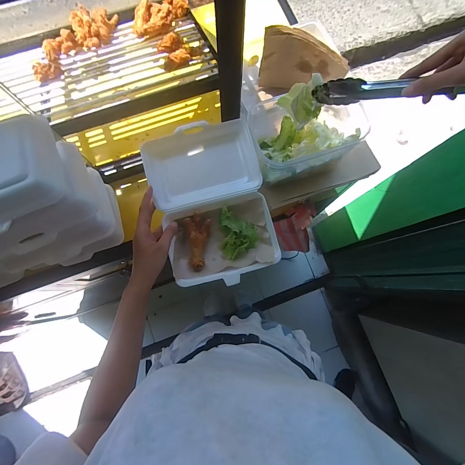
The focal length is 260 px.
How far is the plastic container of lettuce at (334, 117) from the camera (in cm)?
51.4
